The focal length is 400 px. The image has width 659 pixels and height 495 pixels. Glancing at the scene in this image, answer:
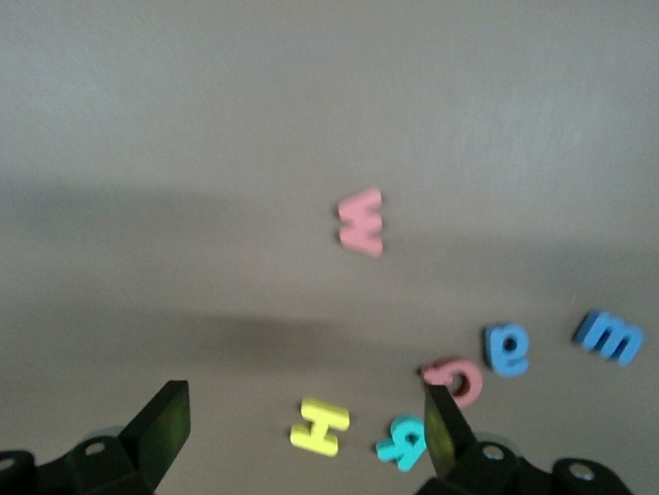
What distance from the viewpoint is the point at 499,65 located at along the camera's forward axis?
0.717 feet

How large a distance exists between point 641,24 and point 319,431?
11.70 inches

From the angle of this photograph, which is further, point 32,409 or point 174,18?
point 32,409

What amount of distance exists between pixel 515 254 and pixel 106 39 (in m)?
0.256

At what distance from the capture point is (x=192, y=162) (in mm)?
222

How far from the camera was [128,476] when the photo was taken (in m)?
0.095

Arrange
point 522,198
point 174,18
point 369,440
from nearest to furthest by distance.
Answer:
1. point 174,18
2. point 522,198
3. point 369,440

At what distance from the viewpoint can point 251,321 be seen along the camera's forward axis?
24.2cm

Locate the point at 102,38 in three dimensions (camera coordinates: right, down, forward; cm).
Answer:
(-11.7, -10.8, 20.8)

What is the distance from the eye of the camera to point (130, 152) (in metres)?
0.220

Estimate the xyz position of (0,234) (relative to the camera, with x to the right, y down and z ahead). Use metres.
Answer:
(-0.185, -0.007, 0.226)

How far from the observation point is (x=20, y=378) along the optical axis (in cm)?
24.3

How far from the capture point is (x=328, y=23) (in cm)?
21.1

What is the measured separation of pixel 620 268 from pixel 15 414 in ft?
1.267

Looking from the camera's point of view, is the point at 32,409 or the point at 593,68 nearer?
the point at 593,68

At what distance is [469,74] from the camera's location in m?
0.219

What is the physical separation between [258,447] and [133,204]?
170 millimetres

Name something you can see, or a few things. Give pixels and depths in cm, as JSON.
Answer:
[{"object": "yellow letter", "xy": [319, 426], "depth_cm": 24.9}]
